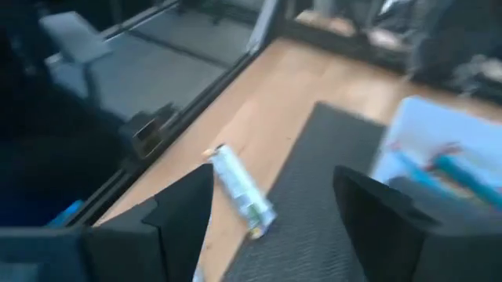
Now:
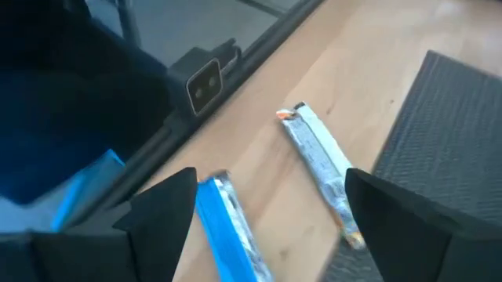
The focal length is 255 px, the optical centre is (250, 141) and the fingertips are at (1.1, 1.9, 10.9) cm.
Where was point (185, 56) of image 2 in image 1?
[133, 118]
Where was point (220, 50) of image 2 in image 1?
[160, 112]
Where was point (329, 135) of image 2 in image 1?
[241, 164]
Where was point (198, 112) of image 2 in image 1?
[144, 156]
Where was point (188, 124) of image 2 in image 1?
[139, 164]
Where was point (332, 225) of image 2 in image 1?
[241, 226]
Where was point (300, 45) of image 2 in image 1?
[225, 102]
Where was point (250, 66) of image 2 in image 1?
[188, 119]
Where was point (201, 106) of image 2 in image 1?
[147, 151]
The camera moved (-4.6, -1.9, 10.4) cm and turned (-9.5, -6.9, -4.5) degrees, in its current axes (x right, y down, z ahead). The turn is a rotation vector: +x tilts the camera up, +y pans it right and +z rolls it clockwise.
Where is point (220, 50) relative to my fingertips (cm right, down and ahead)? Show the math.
Same point in image 1: (160, 112)
Lens distortion: small
With the camera's turn undone = (160, 112) rotated by (9.5, 6.9, 4.5) degrees = (195, 64)
Disparity in x = 195 - 220 = -25 px
Pixels from centre = 195 - 250 = -55 px
Depth = (focal length * move right - pixels from centre * move ahead) / disparity = (255 * (-4.6) - (-55) * 10.4) / (-25) = (-1173 - (-572)) / (-25) = -601 / (-25) = 24.0 cm
Right of the camera = (x - centre x) * depth / focal length = (220 - 250) * 24.0 / 255 = -2.8 cm
Down from the camera = (y - centre y) * depth / focal length = (50 - 141) * 24.0 / 255 = -8.6 cm
Offset = (right, down, depth) - fingertips = (-2.8, -8.6, 24.0) - (1.1, 1.9, 10.9) = (-3.9, -10.5, 13.1) cm
Between the fingers? no
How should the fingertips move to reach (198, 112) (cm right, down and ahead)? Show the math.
Same point in image 1: (144, 156)
Lens distortion: small
With the camera's turn undone = (144, 156) rotated by (9.5, 6.9, 4.5) degrees = (179, 107)
Disparity in x = 179 - 198 = -19 px
Pixels from centre = 179 - 250 = -71 px
Depth = (focal length * move right - pixels from centre * move ahead) / disparity = (255 * (-4.6) - (-71) * 10.4) / (-19) = (-1173 - (-738.4)) / (-19) = -434.6 / (-19) = 22.9 cm
Right of the camera = (x - centre x) * depth / focal length = (198 - 250) * 22.9 / 255 = -4.7 cm
Down from the camera = (y - centre y) * depth / focal length = (112 - 141) * 22.9 / 255 = -2.6 cm
Offset = (right, down, depth) - fingertips = (-4.7, -2.6, 22.9) - (1.1, 1.9, 10.9) = (-5.8, -4.5, 12.0) cm
Between the fingers? no
